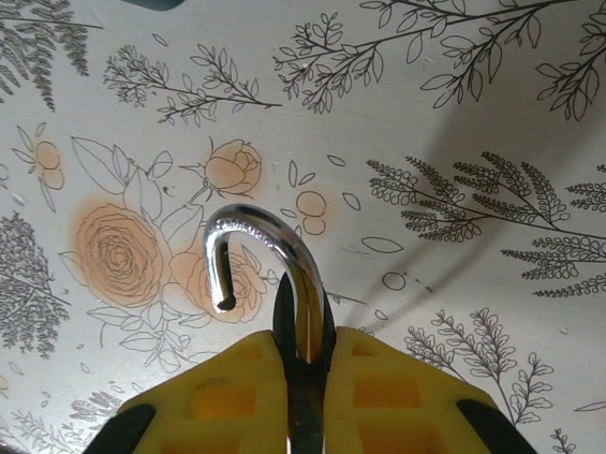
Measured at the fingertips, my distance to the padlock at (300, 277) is 0.9 inches.
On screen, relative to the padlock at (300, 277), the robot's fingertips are lower.
